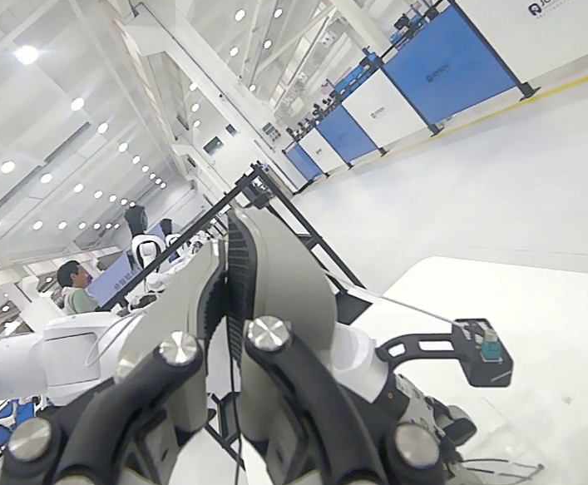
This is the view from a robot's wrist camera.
Question: Distance of the spot at pixel column 511, row 401 from the lens? Report lengths in metres. Round it.
Answer: approx. 0.5 metres

Question: depth from camera for the spot at pixel column 104, row 190
Report lengths in metres. Round it.
Answer: approx. 6.3 metres

Question: How far are the spot at pixel column 511, row 401 and the spot at pixel column 361, row 106 from each other? Report lengths in metres. Round it.
Answer: approx. 5.4 metres

Question: Give me the range from the camera to the spot at pixel column 129, row 163. Report lengths in metres. Round it.
Answer: approx. 6.4 metres

